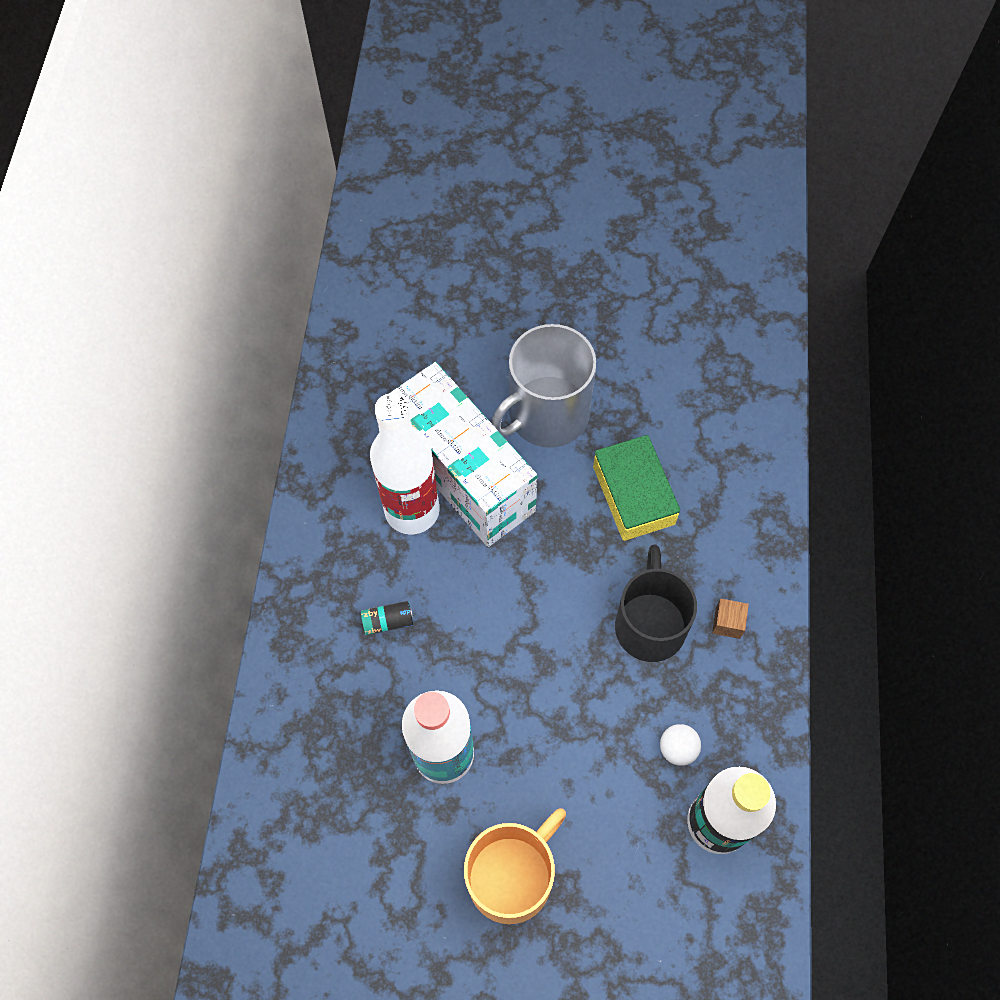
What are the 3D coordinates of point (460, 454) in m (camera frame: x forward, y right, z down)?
(1.174, -0.040, -0.046)

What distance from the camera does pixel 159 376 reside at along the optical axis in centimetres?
131.3

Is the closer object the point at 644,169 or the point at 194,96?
the point at 194,96

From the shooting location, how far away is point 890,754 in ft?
5.99

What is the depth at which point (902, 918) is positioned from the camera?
66.90 inches

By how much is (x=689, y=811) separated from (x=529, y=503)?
0.35m

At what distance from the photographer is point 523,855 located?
43.55 inches

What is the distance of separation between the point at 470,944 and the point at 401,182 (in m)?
0.89

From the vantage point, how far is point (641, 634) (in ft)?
3.67

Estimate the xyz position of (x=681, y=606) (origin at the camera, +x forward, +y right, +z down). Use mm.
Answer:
(1188, 186, 109)

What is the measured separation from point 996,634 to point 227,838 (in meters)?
0.95

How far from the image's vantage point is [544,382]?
131.3 cm

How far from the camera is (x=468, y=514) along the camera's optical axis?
121.6 centimetres

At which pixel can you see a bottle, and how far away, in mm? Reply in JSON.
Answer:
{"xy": [731, 810], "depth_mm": 982}

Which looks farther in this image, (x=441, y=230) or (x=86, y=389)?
(x=441, y=230)

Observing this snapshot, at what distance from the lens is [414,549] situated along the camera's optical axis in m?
1.24

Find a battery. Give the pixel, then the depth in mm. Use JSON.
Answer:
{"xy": [386, 617], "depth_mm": 1181}

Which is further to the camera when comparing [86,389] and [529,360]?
[529,360]

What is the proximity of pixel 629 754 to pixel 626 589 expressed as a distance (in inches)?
6.49
